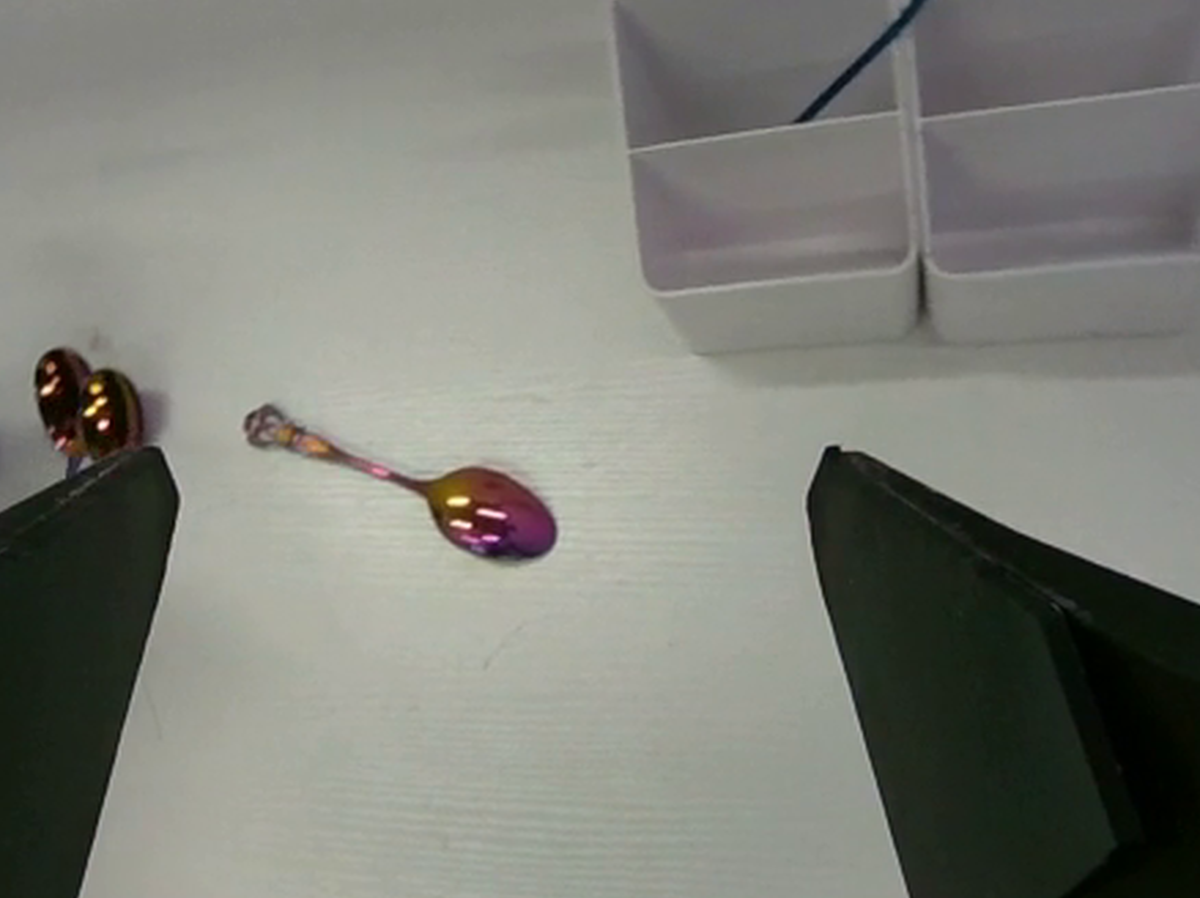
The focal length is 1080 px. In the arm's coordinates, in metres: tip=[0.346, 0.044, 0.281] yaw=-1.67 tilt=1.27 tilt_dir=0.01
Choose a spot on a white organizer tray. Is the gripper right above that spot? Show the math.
White organizer tray: at (1045, 160)
Spot straight below the gripper: (764, 655)
Error right in the image ≈ 0.117 m
Error up in the image ≈ 0.151 m
Image right, in the arm's axes = (cos(yaw), sin(yaw)) = (cos(-1.67), sin(-1.67)) = (-0.099, -0.995)
Image up, in the arm's axes = (-sin(yaw), cos(yaw)) = (0.995, -0.099)
Move = error right × image right + error up × image up = 0.117 × (-0.099, -0.995) + 0.151 × (0.995, -0.099) = (0.139, -0.131) m
Target = tip + move = (0.346, 0.044) + (0.139, -0.131) = (0.485, -0.087) m
Length of the move = √(0.139² + (-0.131)²) = 0.191 m
Lined up (within 0.02 m)? 0.191 ≥ 0.02, so no
